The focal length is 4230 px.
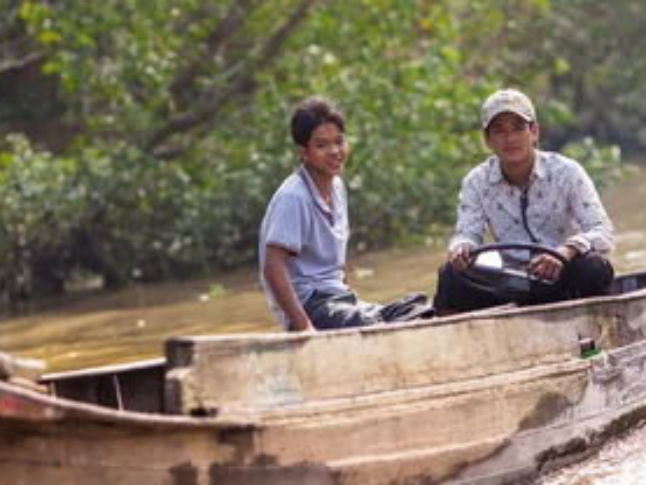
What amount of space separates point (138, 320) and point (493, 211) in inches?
530

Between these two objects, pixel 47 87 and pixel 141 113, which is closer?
pixel 141 113

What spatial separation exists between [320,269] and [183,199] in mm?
21336

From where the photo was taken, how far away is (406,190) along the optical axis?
36.7 m

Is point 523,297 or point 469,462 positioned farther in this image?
point 523,297

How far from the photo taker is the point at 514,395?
15338 millimetres

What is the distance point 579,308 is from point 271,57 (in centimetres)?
2155

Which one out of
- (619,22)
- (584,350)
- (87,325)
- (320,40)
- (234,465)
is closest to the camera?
(234,465)

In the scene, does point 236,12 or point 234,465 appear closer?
point 234,465

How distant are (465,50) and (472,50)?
1.57 feet

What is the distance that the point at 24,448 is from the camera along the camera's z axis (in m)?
11.8

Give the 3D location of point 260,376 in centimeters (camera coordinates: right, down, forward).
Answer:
(-19, 42, 1310)

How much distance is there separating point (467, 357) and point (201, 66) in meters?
23.9

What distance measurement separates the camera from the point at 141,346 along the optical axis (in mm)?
27797

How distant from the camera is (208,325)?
2917 centimetres

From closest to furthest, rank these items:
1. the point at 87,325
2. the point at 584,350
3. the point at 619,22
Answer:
the point at 584,350, the point at 87,325, the point at 619,22

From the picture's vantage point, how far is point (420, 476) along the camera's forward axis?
14235 mm

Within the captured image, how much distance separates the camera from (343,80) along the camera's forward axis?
3733 cm

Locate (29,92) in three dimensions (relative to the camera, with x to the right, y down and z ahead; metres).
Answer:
(-3.07, -1.57, 44.14)

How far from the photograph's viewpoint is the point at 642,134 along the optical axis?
2253 inches

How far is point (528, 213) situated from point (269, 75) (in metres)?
20.3

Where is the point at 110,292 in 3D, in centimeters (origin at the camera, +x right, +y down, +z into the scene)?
(-188, 44, 3743)

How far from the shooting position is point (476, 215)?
18.1m
